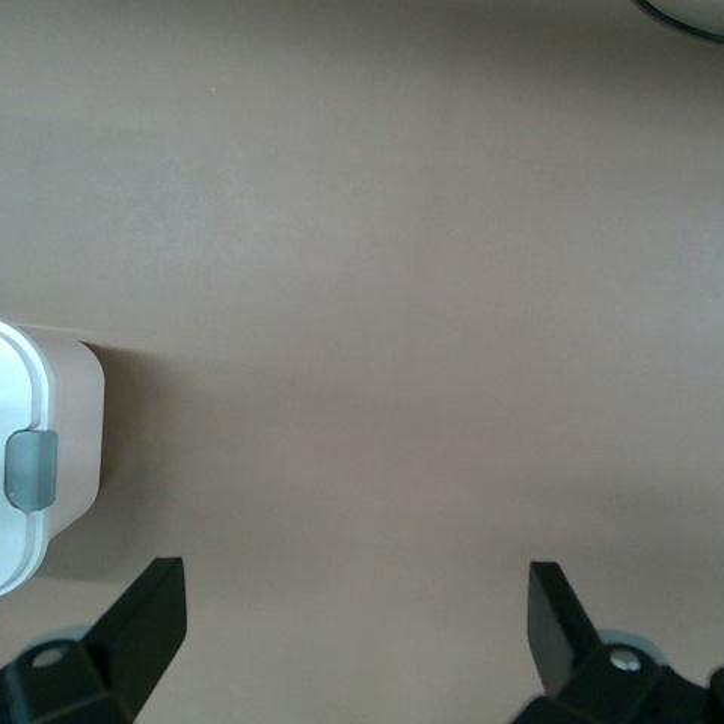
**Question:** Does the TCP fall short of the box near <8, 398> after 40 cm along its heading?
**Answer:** No.

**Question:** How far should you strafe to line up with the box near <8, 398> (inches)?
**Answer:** 12 in to the left.

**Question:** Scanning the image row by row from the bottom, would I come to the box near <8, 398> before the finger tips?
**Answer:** No.

